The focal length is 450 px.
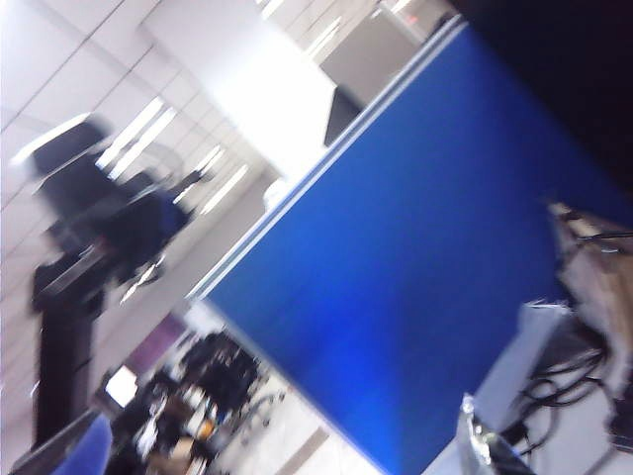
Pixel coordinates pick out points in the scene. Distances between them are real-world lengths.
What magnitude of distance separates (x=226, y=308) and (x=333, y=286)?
15.6 cm

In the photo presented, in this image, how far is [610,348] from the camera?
590 mm

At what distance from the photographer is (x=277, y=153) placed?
2398 mm

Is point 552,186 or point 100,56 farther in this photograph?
point 100,56

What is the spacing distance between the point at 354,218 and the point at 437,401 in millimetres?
313

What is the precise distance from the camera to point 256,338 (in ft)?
2.113

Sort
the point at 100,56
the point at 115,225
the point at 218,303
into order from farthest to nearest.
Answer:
the point at 100,56 > the point at 218,303 > the point at 115,225

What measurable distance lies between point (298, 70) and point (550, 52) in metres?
2.120

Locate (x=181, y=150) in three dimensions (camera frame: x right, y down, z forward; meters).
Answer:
(-1.173, -0.710, 3.758)

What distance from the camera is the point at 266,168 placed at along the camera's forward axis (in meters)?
4.520

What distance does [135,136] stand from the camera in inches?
121.41

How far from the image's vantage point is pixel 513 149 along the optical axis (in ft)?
2.322

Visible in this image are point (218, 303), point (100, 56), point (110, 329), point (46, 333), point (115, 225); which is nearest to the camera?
point (115, 225)

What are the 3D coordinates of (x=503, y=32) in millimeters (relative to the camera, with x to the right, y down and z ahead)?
(164, -184, 407)

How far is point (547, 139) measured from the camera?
716 mm

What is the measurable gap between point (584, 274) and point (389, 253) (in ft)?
0.850

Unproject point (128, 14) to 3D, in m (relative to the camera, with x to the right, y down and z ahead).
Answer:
(-0.957, -1.093, 2.228)

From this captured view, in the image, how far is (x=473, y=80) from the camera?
687 mm

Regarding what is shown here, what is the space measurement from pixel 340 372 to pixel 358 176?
29.1cm

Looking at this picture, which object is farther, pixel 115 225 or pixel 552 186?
pixel 552 186

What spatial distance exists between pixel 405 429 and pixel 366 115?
1.569ft

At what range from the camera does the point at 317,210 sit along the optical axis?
652 millimetres
